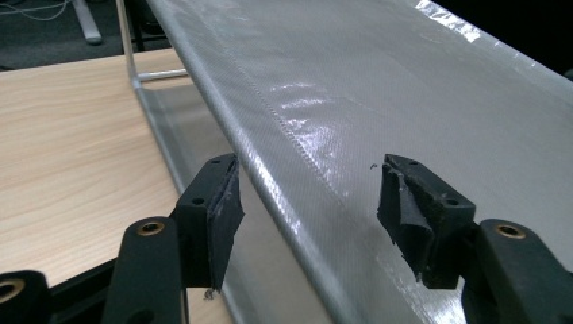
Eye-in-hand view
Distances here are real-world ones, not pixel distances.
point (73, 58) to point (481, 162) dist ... 177.0 cm
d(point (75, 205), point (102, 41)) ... 165.7 cm
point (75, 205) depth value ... 28.1 cm
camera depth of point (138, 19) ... 98.2 cm
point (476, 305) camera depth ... 6.7 cm
